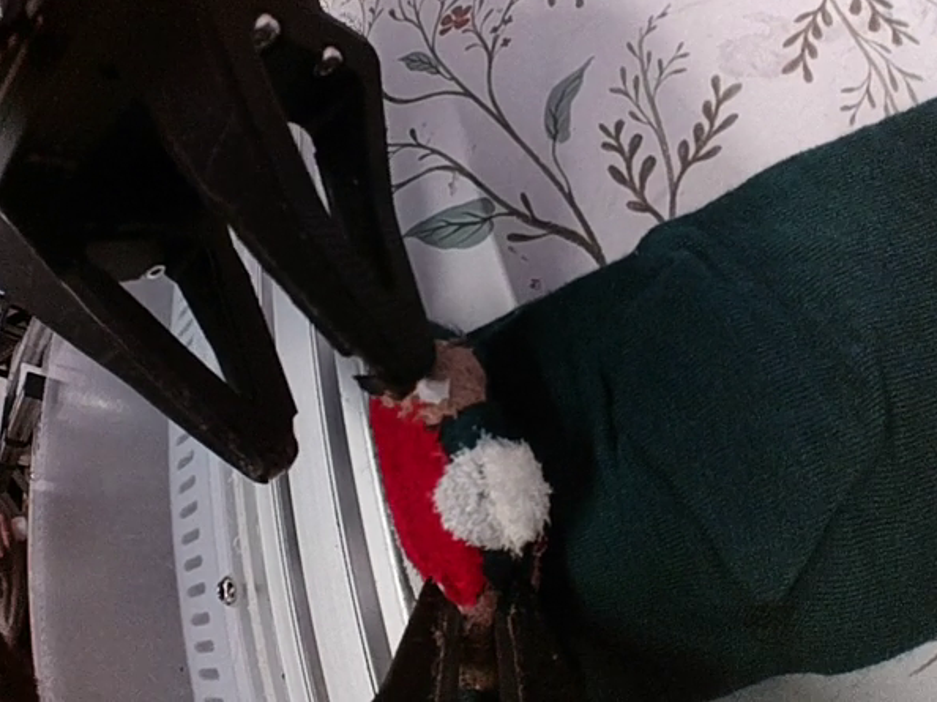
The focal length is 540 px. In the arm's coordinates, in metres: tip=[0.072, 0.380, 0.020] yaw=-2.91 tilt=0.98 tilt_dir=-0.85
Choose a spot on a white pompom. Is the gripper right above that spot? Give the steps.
White pompom: pixel (494, 492)
Spot straight below the gripper: (515, 587)
Gap right in the image ≈ 0.013 m (measured parallel to the ground, though from here the point appears left of the landing spot)
Gap up in the image ≈ 0.019 m
Image right, in the arm's axes = (cos(yaw), sin(yaw)) = (cos(-2.91), sin(-2.91)) = (-0.973, -0.230)
Image up, in the arm's axes = (-sin(yaw), cos(yaw)) = (0.230, -0.973)
Move = gap right * image right + gap up * image up = 0.013 * (-0.973, -0.230) + 0.019 * (0.230, -0.973) = (-0.008, -0.021) m
New position = tip + move = (0.072, 0.380) + (-0.008, -0.021) = (0.064, 0.359) m
Length of the move = sqrt((-0.008)^2 + (-0.021)^2) = 0.022 m
Lined up (within 0.02 m)? 0.022 >= 0.02, so no
